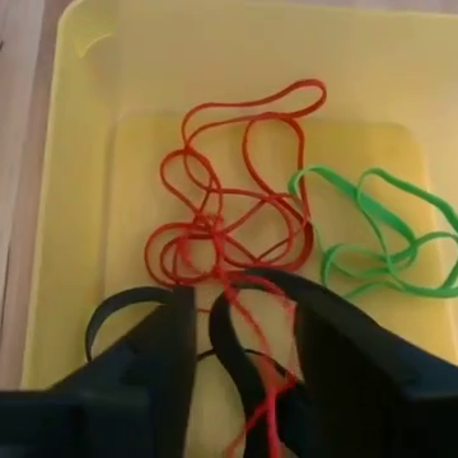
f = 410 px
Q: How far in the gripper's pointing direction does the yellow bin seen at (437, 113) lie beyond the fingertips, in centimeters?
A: 12.3 centimeters
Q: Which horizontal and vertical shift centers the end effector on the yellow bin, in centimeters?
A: 10.6 centimeters right, 3.8 centimeters up
